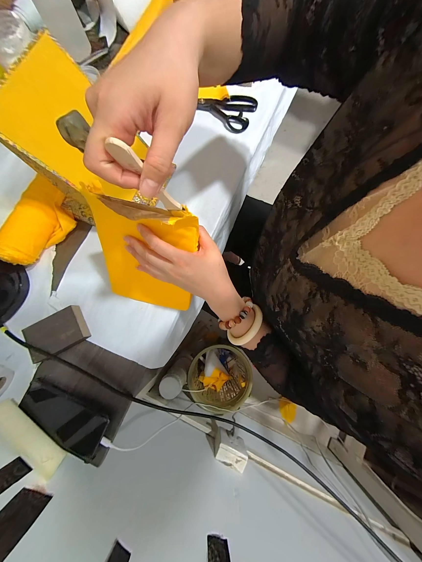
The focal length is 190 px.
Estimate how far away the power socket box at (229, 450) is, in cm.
58.1
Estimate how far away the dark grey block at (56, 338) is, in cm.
37.1
